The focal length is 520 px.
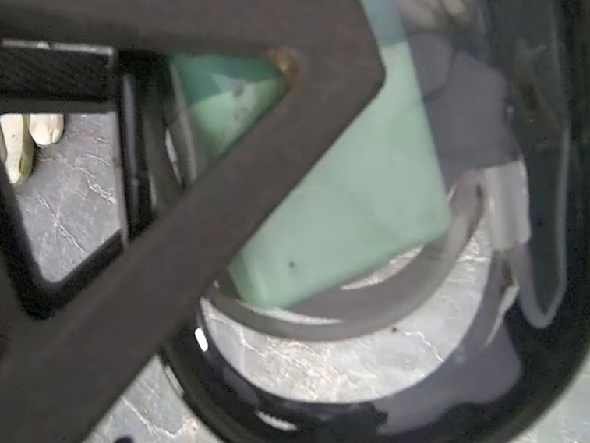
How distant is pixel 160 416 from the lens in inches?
12.55

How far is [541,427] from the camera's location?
0.782 ft

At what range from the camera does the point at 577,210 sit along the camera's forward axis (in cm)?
9.2

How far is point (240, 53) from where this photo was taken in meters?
0.070

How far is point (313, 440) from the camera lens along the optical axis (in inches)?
3.56

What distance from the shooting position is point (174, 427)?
31.4 cm

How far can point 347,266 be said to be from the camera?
0.085 metres

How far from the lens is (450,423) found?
0.092 metres

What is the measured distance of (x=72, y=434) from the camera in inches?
2.07
